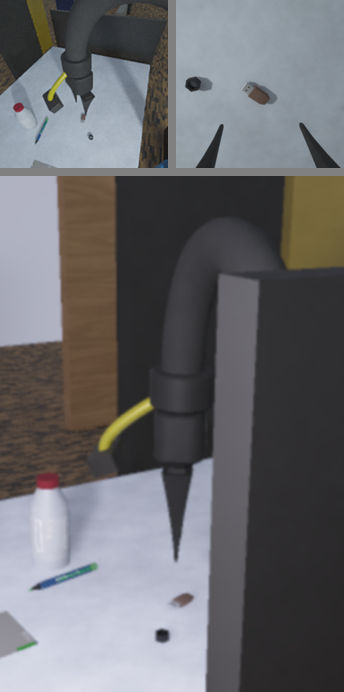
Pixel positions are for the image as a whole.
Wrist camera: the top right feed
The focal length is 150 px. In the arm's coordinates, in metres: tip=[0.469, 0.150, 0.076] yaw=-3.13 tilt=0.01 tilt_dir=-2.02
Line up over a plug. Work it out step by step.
Plug: pixel (256, 93)
Where the gripper would land: (257, 91)
Offset right in the image ≈ -0.002 m
Offset up in the image ≈ -0.003 m
Image right, in the arm's axes = (cos(yaw), sin(yaw)) = (cos(-3.13), sin(-3.13)) = (-1.000, -0.012)
Image up, in the arm's axes = (-sin(yaw), cos(yaw)) = (0.012, -1.000)
Move = offset right × image right + offset up × image up = -0.002 × (-1.000, -0.012) + (-0.003) × (0.012, -1.000) = (0.002, 0.003) m
New position = tip + move = (0.469, 0.150) + (0.002, 0.003) = (0.471, 0.153) m
Length of the move = √(0.002² + 0.003²) = 0.004 m
Already lined up (within 0.02 m)? 0.004 < 0.02, so yes
